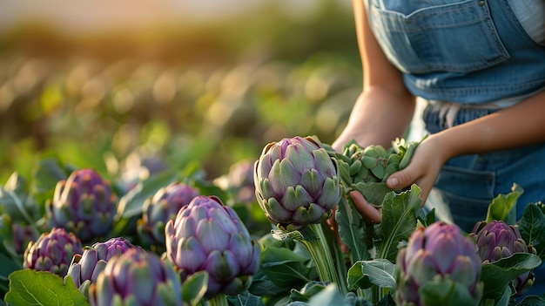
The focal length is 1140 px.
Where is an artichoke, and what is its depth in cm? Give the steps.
Location: (212, 246)
Endpoints: (180, 209), (248, 286)
Size in pixels = √((248 − 180)² + (286 − 209)²) = 103 px
Real size ≈ 10.5 cm
Depth = focal length × real size / size in pixels = 1140 × 10.5 / 103 = 116.2 cm
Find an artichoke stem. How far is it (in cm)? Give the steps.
Location: (324, 259)
Endpoints: (308, 225), (343, 295)
Size in pixels = √((343 − 308)² + (295 − 225)²) = 78 px
Real size ≈ 9.2 cm
Depth = focal length × real size / size in pixels = 1140 × 9.2 / 78 = 134.5 cm
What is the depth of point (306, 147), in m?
1.27
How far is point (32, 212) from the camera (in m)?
1.84
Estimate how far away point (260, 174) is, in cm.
127.3
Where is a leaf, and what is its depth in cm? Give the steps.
Location: (398, 221)
Endpoints: (382, 257), (413, 184)
Size in pixels = √((413 − 382)² + (257 − 184)²) = 79 px
Real size ≈ 9.2 cm
Depth = focal length × real size / size in pixels = 1140 × 9.2 / 79 = 132.8 cm
